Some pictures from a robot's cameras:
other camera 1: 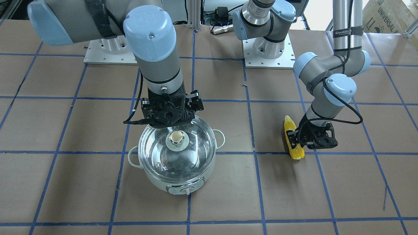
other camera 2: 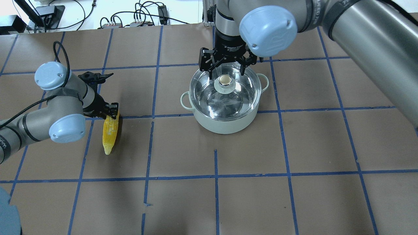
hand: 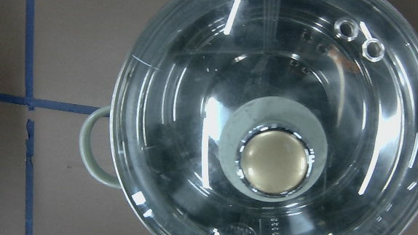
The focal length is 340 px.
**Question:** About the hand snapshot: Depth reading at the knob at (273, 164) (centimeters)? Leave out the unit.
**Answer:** 19.1

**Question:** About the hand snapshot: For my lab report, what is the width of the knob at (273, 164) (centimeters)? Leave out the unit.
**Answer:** 3.8

